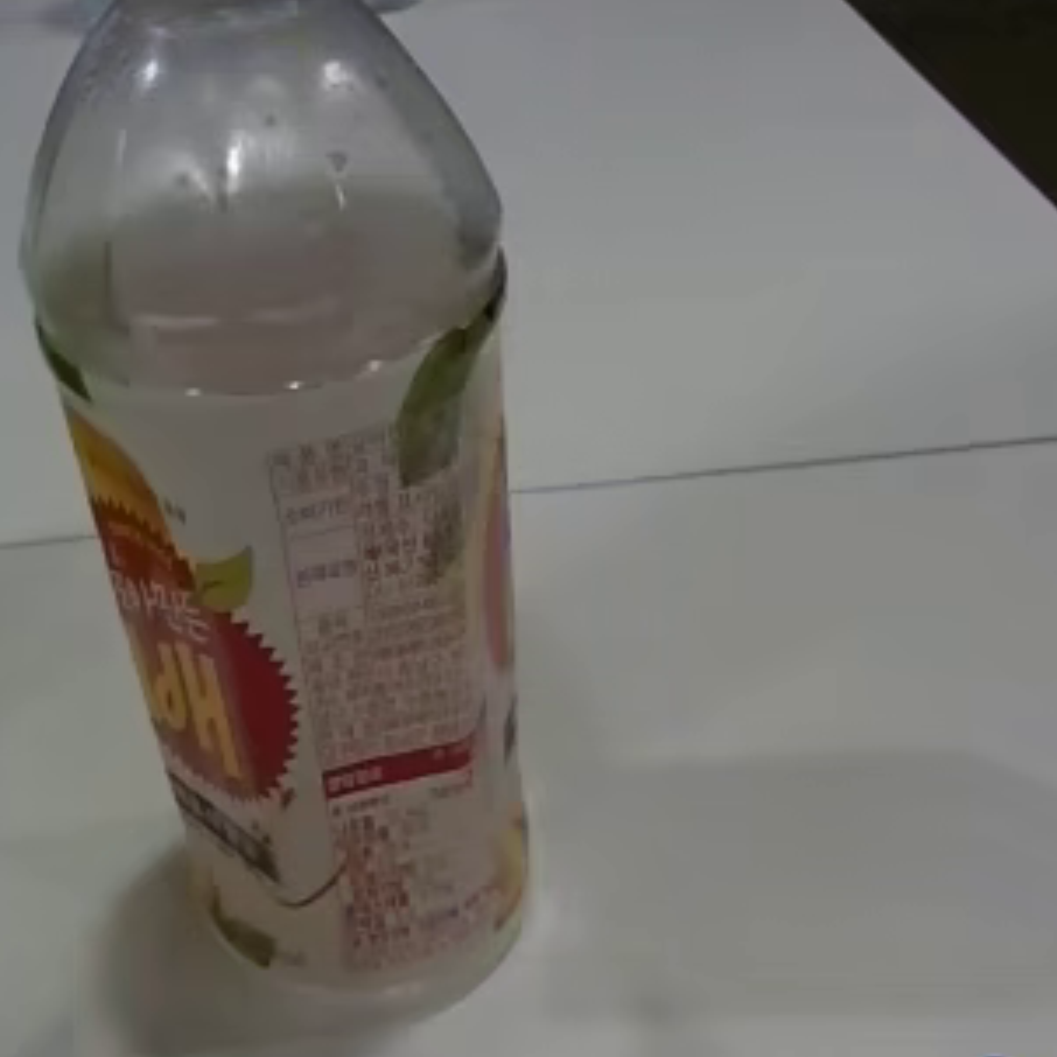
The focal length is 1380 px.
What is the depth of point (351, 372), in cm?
17.9
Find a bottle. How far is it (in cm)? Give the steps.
Location: (278, 407)
Edges: (43, 359), (498, 342)
Span in the image = √((498 - 43)² + (359 - 342)²) = 455 px
Real span ≈ 6.3 cm
Distance from the camera = focal length × real span / span in the image = 1380 × 6.3 / 455 = 19.1 cm
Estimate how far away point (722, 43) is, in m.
0.677
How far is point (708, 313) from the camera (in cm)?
48.0
